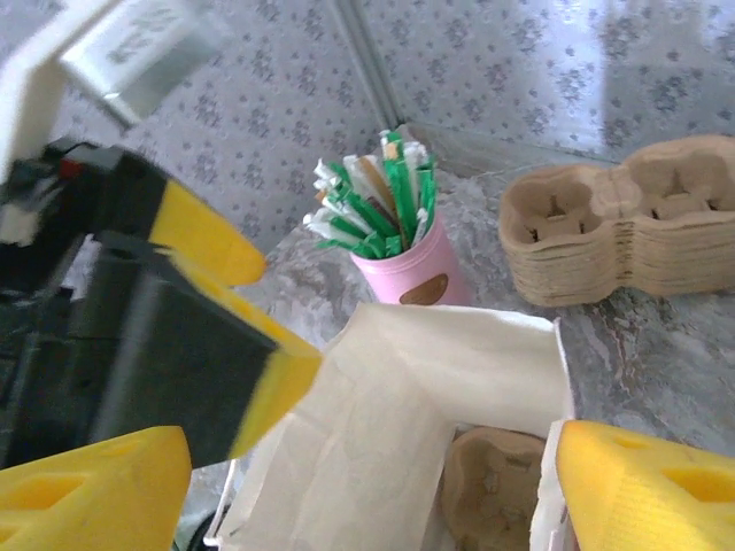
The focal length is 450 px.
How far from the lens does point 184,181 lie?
2.241ft

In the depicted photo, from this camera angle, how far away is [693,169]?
410mm

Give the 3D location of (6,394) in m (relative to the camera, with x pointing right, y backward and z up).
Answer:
(-0.087, -0.106, -0.028)

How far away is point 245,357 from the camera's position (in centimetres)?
11.2

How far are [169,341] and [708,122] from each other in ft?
2.029

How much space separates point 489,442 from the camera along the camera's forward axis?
1.263 feet

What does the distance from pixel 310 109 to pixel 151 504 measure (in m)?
0.781

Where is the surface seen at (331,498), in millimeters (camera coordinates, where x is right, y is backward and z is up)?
(-24, -282, -141)

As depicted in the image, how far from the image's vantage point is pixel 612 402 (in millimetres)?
429

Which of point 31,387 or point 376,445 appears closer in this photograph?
point 31,387

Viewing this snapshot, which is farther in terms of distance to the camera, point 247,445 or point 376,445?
point 376,445

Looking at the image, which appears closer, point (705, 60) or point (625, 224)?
point (625, 224)

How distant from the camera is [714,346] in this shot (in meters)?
0.425

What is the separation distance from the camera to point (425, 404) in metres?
0.355

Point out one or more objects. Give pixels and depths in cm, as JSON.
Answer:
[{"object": "white bracket", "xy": [30, 86], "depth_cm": 11.9}]

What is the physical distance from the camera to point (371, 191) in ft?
1.582

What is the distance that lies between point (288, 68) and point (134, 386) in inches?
28.63

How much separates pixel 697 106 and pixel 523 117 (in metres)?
0.234
